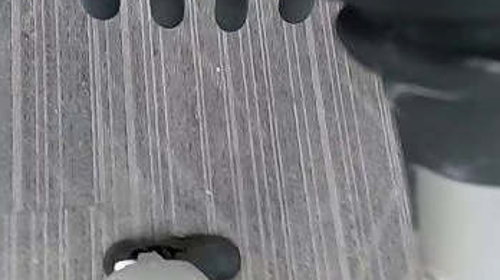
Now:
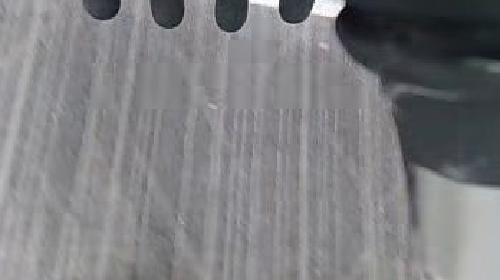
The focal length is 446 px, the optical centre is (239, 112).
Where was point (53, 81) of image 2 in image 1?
[47, 73]
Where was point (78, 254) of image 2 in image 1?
[109, 243]
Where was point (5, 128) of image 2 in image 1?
[7, 132]
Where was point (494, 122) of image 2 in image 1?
on the gripper
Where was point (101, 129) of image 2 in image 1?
[108, 115]
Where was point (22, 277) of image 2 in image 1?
[60, 278]
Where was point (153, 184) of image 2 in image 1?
[172, 161]
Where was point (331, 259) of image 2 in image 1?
[362, 202]
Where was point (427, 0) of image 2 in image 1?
on the gripper
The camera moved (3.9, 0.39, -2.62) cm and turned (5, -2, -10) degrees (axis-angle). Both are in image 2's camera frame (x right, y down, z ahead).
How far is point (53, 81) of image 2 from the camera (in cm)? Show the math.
Same point in image 1: (47, 73)
Lens distortion: small
Corrected for the turn = (47, 73) rotated by (-5, 2, 10) degrees = (72, 81)
Disparity in x = 72 - 53 = 19 px
Pixels from centre = 72 - 239 = -167 px
Depth = (focal length · move right - pixels from centre · move ahead) / disparity = (446 · 3.9 - (-167) · (-2.62)) / 19 = (1739.4 - 437.54) / 19 = 1301.86 / 19 = 68.5 cm
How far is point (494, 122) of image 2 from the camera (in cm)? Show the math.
Same point in image 1: it moves with the camera, so can't triangulate
Depth ≈ 5.1 cm
